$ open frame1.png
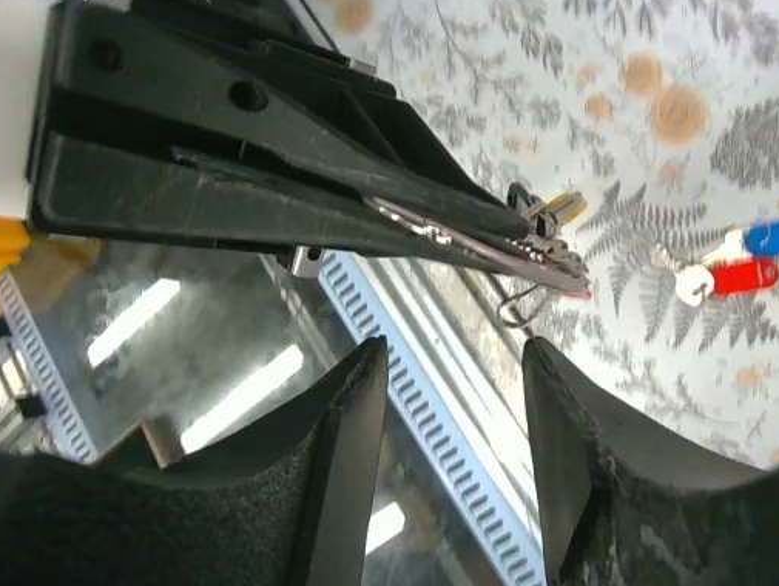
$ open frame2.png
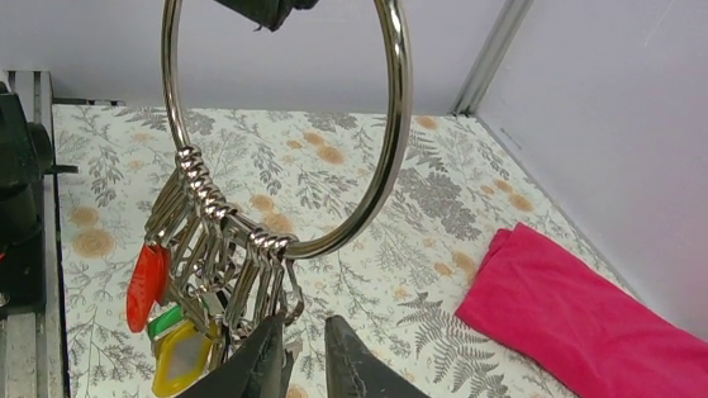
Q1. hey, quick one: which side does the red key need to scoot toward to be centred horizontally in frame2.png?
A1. Right

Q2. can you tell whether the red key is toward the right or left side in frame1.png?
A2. Right

